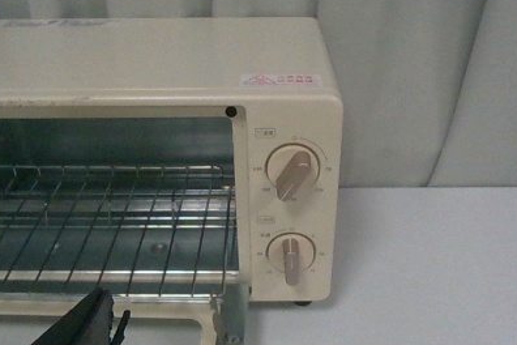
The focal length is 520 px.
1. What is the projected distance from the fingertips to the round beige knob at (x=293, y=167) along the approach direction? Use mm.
approx. 226 millimeters
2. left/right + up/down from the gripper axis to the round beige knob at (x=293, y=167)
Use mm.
right by 13 millimeters and down by 99 millimeters
